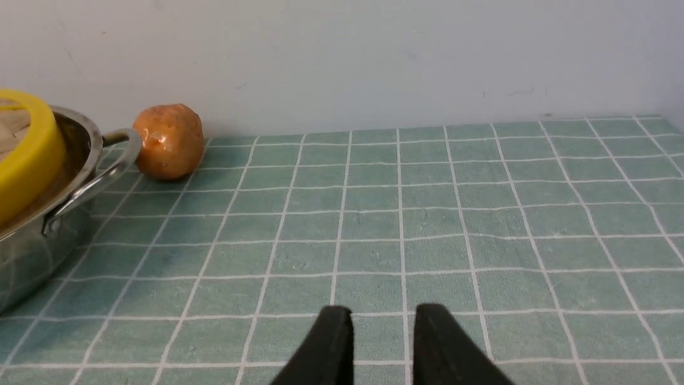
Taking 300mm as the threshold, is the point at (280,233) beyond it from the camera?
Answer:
yes
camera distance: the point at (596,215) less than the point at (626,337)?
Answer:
no
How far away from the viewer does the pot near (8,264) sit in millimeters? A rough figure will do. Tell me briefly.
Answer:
The depth is 365mm.
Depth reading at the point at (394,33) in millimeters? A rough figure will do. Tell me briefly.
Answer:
It's about 541mm away.
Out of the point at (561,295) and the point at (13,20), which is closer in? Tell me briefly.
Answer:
It's the point at (561,295).
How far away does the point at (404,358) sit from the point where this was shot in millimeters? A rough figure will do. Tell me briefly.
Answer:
It's 326mm away.
